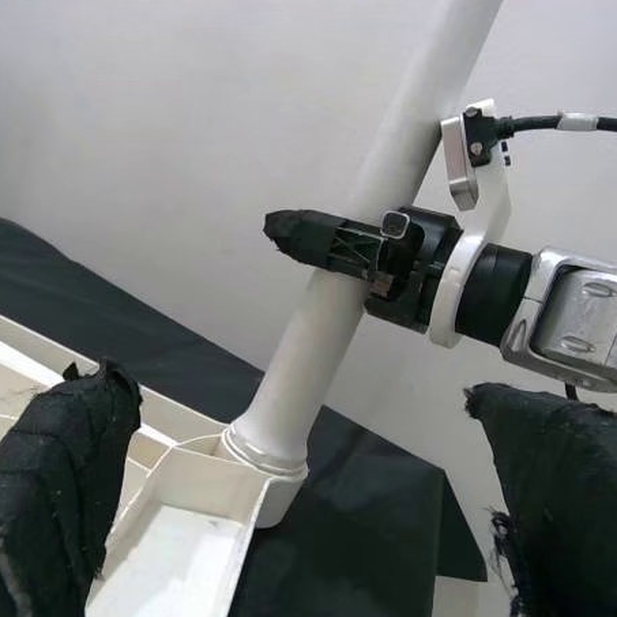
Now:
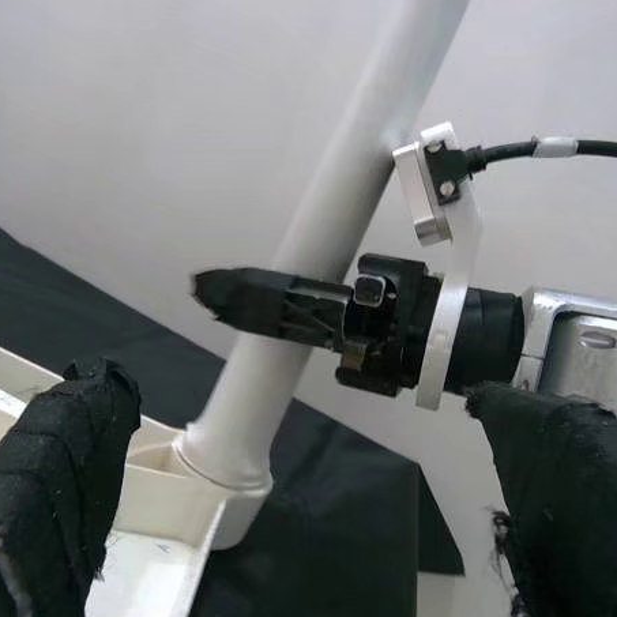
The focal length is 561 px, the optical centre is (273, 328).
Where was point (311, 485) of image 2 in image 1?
[337, 484]
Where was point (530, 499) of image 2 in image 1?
on the gripper
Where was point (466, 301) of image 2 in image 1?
moved
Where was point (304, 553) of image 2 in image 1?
[329, 542]
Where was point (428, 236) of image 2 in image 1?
moved
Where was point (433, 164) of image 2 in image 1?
moved
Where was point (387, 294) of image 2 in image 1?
moved
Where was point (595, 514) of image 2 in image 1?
on the gripper
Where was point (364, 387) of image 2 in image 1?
moved
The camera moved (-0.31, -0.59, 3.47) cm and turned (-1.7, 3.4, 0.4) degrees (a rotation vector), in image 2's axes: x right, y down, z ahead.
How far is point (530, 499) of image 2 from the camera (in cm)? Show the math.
Same point in image 1: it moves with the camera, so can't triangulate
Depth ≈ 8.4 cm
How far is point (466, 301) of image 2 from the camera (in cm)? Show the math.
Same point in image 1: it moved, so can't triangulate
Depth ≈ 23.0 cm
